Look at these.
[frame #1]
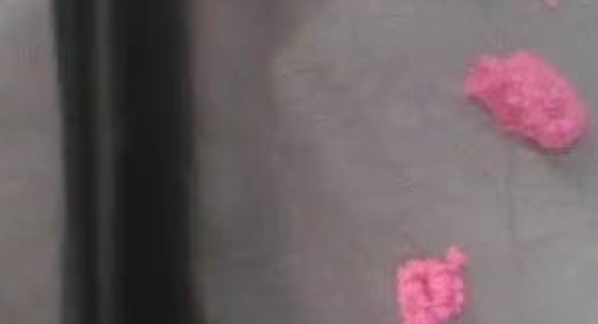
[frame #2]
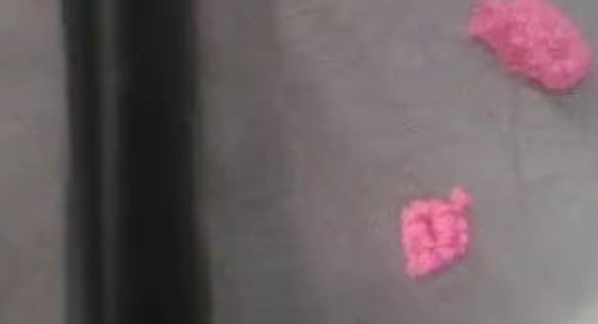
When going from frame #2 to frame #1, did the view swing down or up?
up
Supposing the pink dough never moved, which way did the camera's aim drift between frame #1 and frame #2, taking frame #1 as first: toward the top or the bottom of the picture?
the bottom
